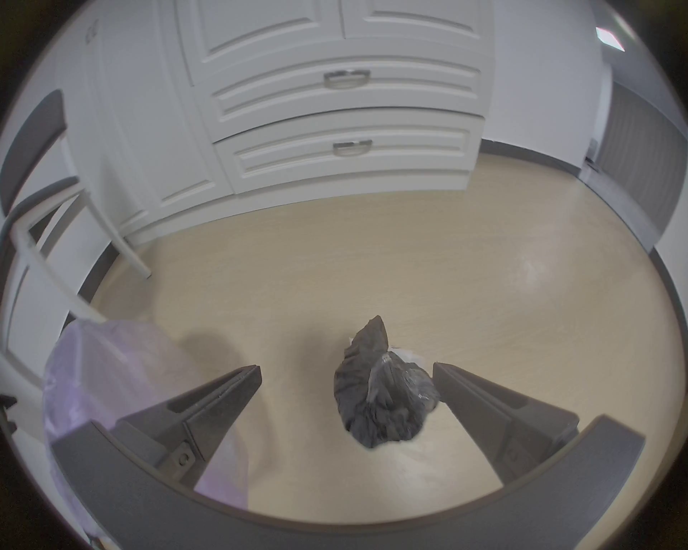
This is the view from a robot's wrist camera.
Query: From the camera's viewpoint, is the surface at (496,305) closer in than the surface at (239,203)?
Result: yes
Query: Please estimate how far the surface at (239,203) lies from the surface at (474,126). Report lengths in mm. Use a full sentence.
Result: In the real scene, the surface at (239,203) and the surface at (474,126) are separated by 793 millimetres, point to point.
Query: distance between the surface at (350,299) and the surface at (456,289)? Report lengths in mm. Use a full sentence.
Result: The vector from the surface at (350,299) to the surface at (456,289) has a length of 207 millimetres.
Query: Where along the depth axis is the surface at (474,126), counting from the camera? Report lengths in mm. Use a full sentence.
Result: The depth at the surface at (474,126) is 376 millimetres.
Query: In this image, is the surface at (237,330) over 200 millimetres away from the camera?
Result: yes
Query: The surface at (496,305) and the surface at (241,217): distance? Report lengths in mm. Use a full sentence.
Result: Between the surface at (496,305) and the surface at (241,217), the distance is 773 millimetres.
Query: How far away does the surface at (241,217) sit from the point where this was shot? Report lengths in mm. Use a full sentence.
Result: Looking through the camera, the surface at (241,217) is about 597 millimetres away.
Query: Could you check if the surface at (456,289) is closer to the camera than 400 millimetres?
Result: yes
